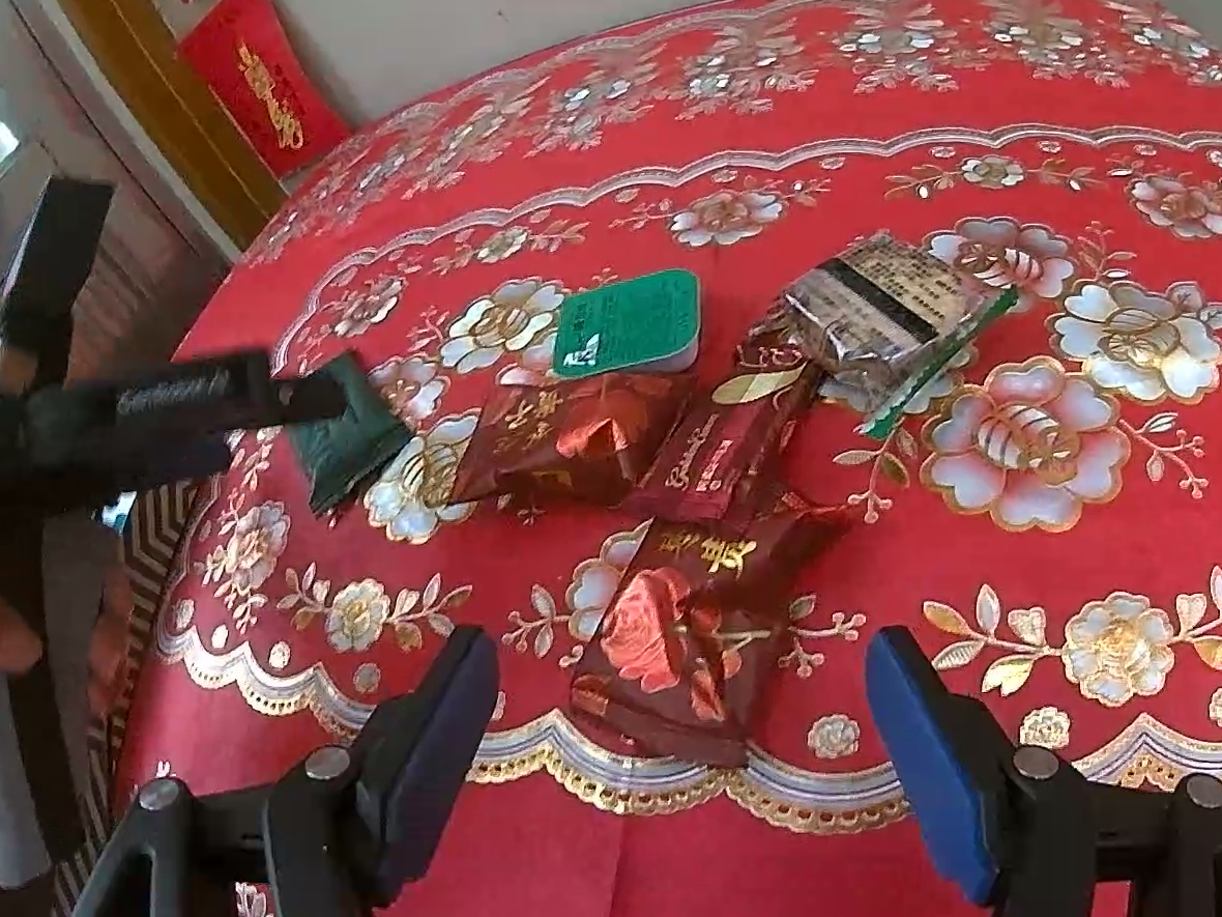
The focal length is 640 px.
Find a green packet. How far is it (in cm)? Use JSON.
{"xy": [943, 351], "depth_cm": 16.4}
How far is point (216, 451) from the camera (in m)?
0.244
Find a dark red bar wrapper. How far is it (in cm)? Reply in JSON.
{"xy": [714, 468], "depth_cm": 16.2}
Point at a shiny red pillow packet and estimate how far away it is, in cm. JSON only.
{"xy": [581, 440], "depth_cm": 18.2}
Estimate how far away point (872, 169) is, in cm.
25.0
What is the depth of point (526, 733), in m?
0.162
